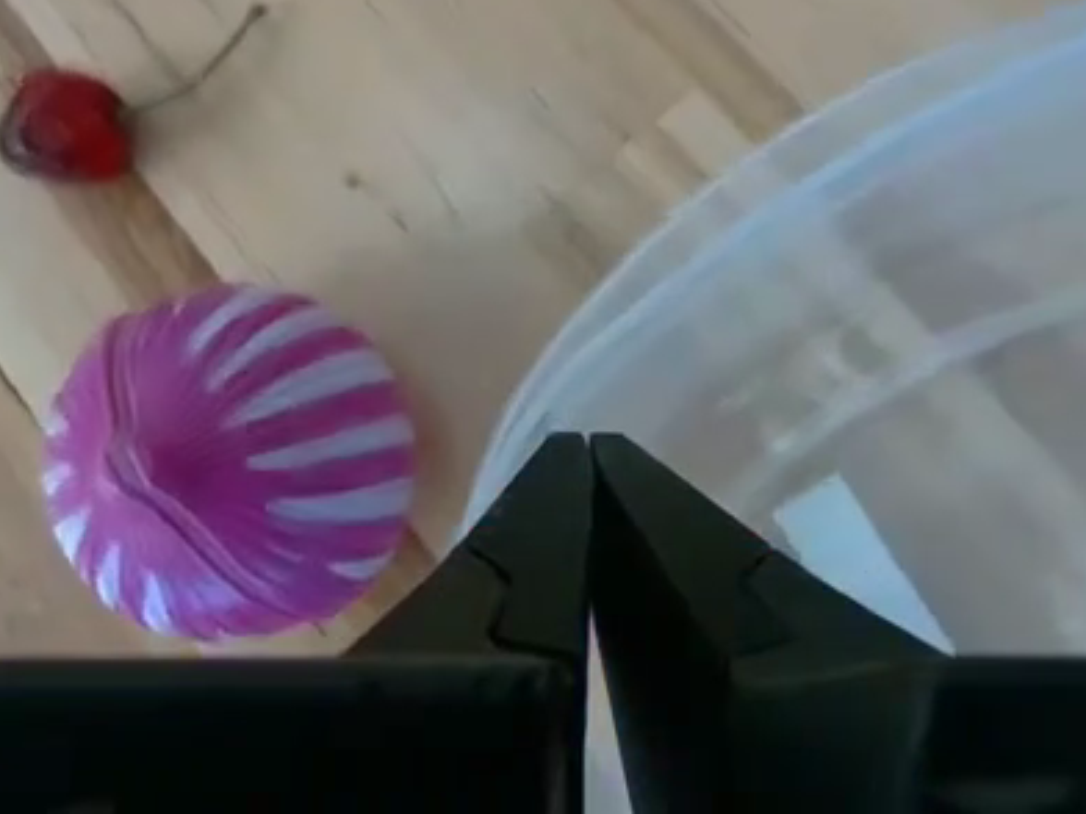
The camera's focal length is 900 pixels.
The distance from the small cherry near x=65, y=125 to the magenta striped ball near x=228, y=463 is 7.8 centimetres.
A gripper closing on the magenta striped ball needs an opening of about 5.2 centimetres.
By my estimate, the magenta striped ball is 12.0 centimetres from the camera.
